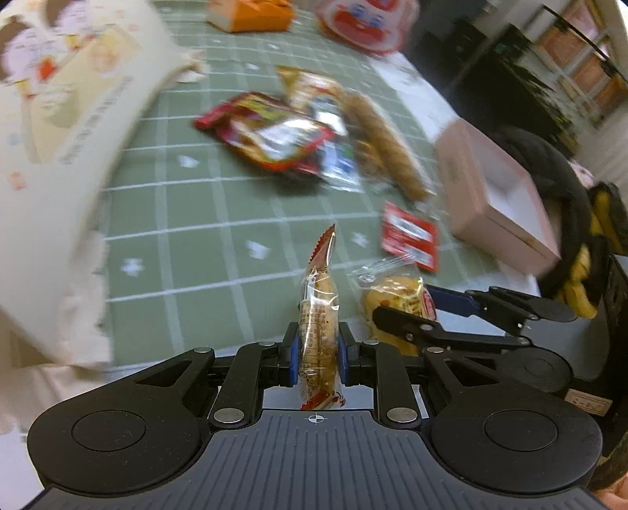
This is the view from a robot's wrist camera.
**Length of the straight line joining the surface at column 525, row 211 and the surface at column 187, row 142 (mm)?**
They're about 532 millimeters apart.

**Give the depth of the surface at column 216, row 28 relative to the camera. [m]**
Looks like 0.382 meters.

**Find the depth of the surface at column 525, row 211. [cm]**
Roughly 42.3 centimeters.

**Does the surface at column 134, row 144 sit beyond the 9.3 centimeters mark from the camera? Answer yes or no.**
Yes.

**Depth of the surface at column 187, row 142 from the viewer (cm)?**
Close to 25.0 centimeters.

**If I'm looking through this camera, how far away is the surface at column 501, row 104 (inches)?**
That's 64.5 inches.

